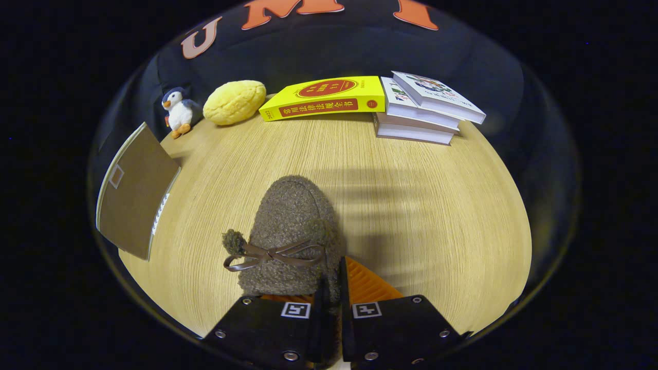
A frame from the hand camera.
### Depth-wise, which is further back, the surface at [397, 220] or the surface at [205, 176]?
The surface at [205, 176]

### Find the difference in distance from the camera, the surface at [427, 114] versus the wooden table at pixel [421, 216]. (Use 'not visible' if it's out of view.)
0.046 meters

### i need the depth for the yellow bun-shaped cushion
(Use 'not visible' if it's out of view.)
0.276 meters

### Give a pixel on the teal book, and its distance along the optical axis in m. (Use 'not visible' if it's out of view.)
not visible

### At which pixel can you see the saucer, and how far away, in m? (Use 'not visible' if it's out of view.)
not visible

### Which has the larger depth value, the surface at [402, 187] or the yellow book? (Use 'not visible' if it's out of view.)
The yellow book

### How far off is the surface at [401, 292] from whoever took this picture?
0.133 meters

